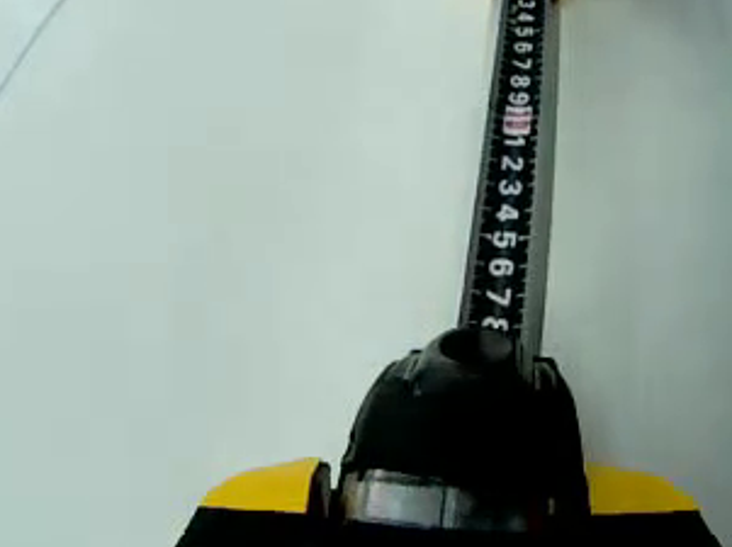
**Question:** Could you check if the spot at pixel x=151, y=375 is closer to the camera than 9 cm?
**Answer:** No

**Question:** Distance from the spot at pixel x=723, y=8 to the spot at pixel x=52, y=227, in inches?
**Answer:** I get 15.2 in.

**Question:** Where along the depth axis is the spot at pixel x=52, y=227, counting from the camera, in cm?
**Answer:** 24.6 cm or so.

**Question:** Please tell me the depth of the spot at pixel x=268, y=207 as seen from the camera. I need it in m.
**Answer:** About 0.214 m from the camera.

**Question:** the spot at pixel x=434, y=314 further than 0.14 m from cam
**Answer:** Yes

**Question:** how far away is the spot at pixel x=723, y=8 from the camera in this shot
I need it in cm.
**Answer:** Estimated at 20.2 cm.

